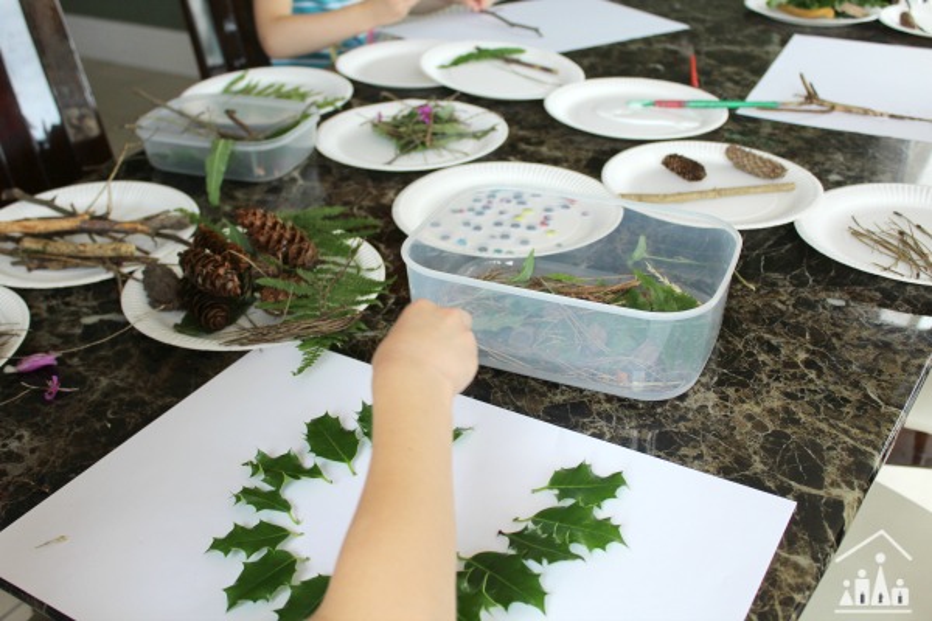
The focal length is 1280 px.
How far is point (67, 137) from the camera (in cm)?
133.1
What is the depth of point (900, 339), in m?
0.94
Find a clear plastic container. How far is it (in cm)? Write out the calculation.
Location: (570, 319)
Edge pixels: (406, 263), (723, 312)
Span in the image = √((723 − 406)² + (312 − 263)²) = 321 px
Actual span ≈ 22.7 cm
Distance = focal length × actual span ÷ span in the image = 1280 × 22.7 ÷ 321 = 90.5 cm
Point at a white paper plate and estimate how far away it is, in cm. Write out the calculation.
Location: (216, 340)
Edge pixels: (135, 328), (384, 278)
Span in the image = √((384 − 135)² + (328 − 278)²) = 254 px
Actual span ≈ 19.2 cm
Distance = focal length × actual span ÷ span in the image = 1280 × 19.2 ÷ 254 = 96.8 cm
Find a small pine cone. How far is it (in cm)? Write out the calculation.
Location: (277, 238)
Edge pixels: (236, 211), (316, 261)
Span in the image = √((316 − 236)² + (261 − 211)²) = 94 px
Actual span ≈ 7.2 cm
Distance = focal length × actual span ÷ span in the image = 1280 × 7.2 ÷ 94 = 98.0 cm
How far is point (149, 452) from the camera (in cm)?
86.9
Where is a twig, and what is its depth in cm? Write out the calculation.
Location: (710, 193)
Edge pixels: (619, 196), (794, 187)
Span in the image = √((794 − 619)² + (196 − 187)²) = 175 px
Actual span ≈ 15.2 cm
Distance = focal length × actual span ÷ span in the image = 1280 × 15.2 ÷ 175 = 111.2 cm
